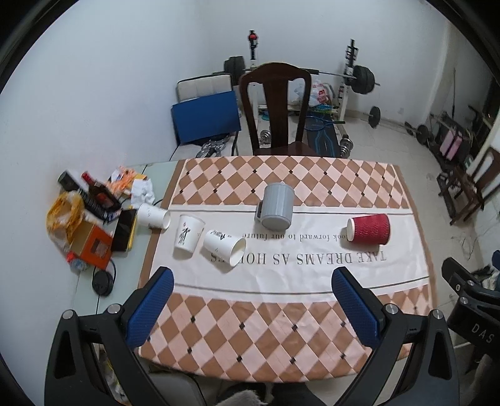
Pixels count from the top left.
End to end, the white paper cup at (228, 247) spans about 0.10 m.
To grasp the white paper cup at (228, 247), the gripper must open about 0.06 m.
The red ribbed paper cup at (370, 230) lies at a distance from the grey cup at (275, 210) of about 0.25 m.
